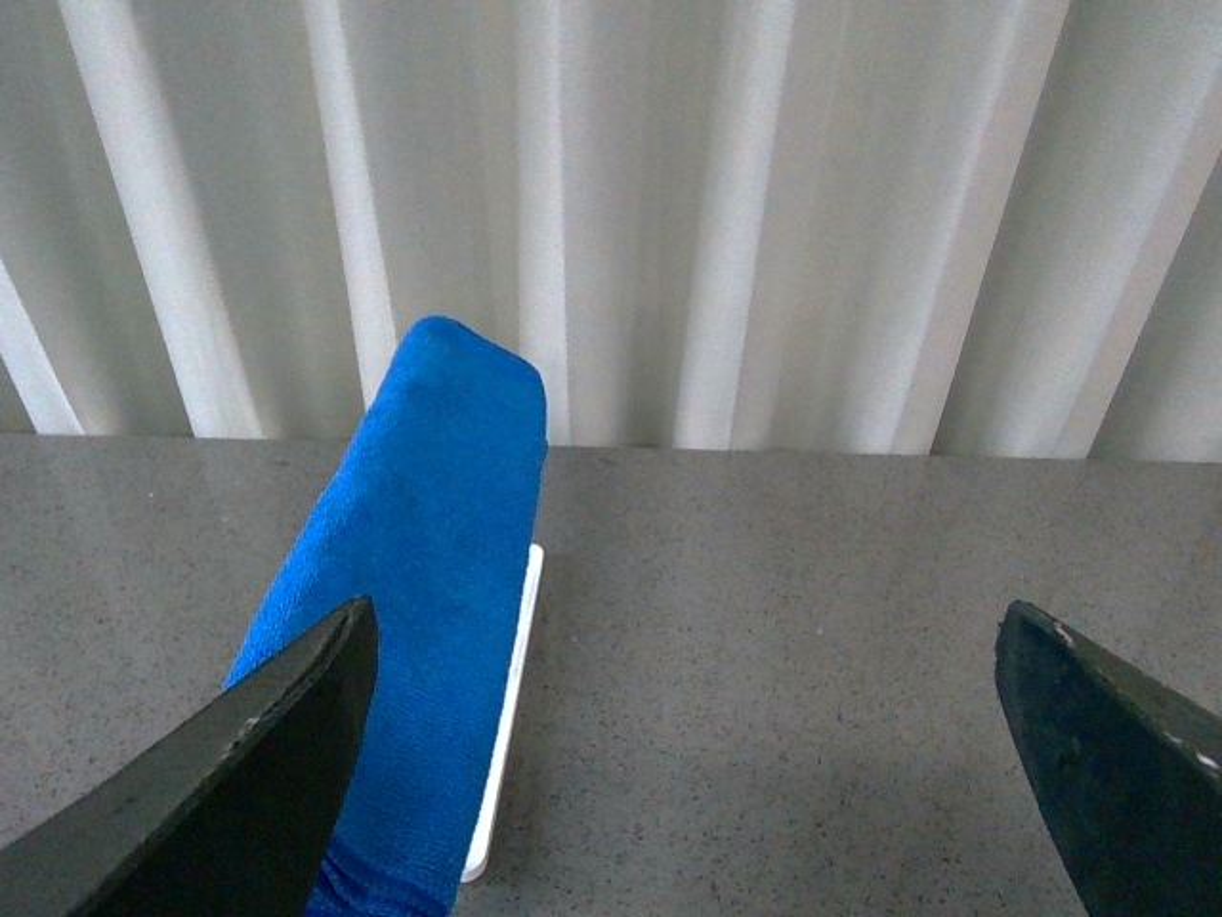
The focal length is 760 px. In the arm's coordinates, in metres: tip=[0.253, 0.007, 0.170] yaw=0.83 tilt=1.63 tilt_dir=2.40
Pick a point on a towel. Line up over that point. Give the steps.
Towel: pixel (411, 572)
Spot straight below the gripper: below the image
Gap right in the image ≈ -0.083 m
Gap up in the image ≈ 0.164 m
Image right, in the arm's axes = (cos(yaw), sin(yaw)) = (cos(0.83), sin(0.83)) = (0.675, 0.738)
Image up, in the arm's axes = (-sin(yaw), cos(yaw)) = (-0.738, 0.675)
Move = gap right · image right + gap up · image up = -0.083 · (0.675, 0.738) + 0.164 · (-0.738, 0.675) = (-0.177, 0.049) m
Goal = tip + move = (0.253, 0.007) + (-0.177, 0.049) = (0.076, 0.056) m
Length of the move = √((-0.177)² + 0.049²) = 0.184 m
Lined up before the move (within 0.02 m)? 0.184 ≥ 0.02, so no
